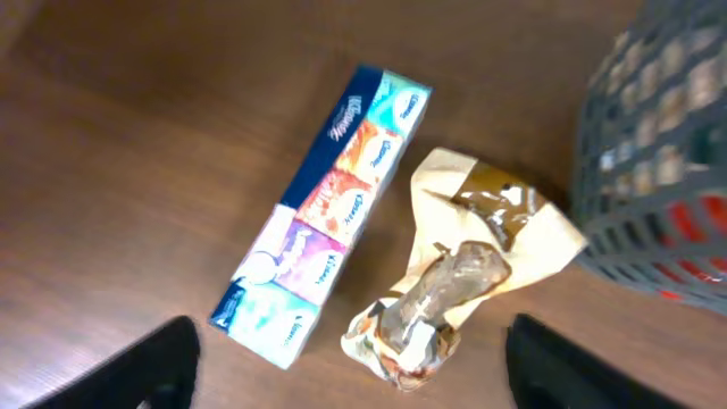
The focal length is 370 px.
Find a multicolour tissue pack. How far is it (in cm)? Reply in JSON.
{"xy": [266, 312], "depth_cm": 28.7}
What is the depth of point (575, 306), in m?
0.336
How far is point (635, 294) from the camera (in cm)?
33.7
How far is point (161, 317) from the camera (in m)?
0.345
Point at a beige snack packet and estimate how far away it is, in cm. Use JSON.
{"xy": [495, 239], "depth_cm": 31.0}
